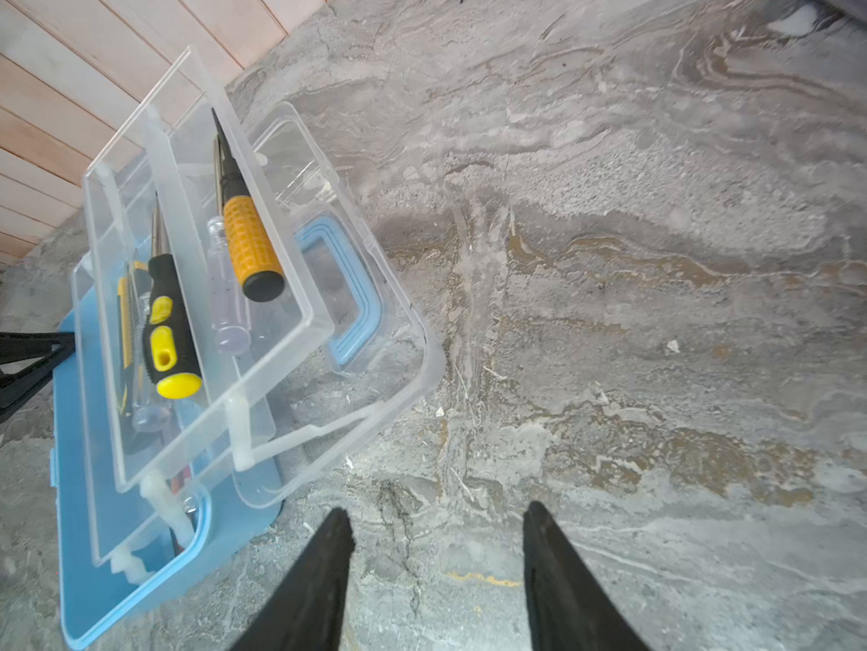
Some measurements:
Distance from the fingertips to the blue handle at (322, 229): 29 centimetres.
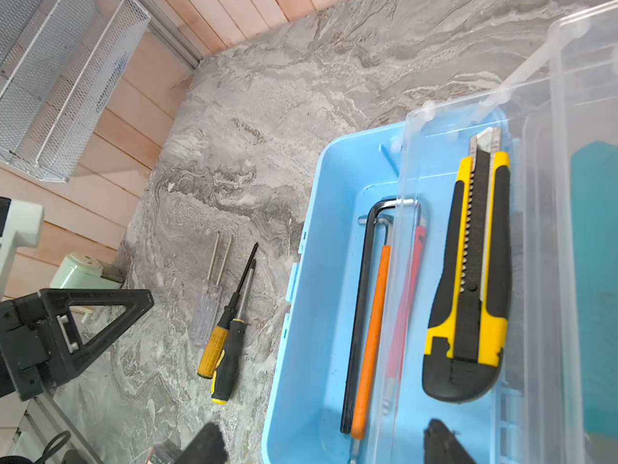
Distance from the fingertips to the handle at (367, 373): 19 centimetres.
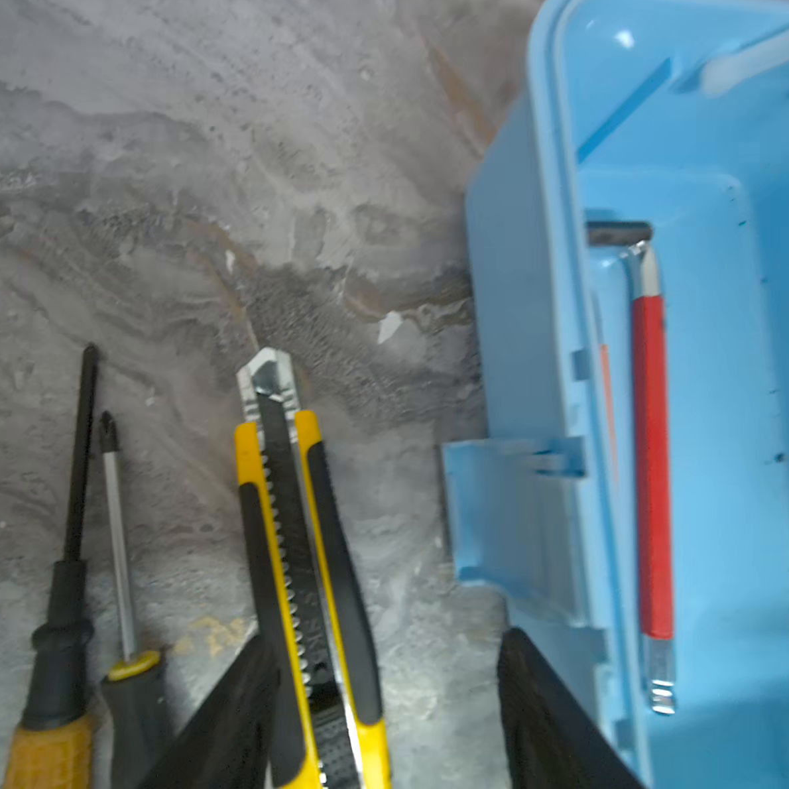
Distance from the fingertips to the yellow-black utility knife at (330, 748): 8 centimetres.
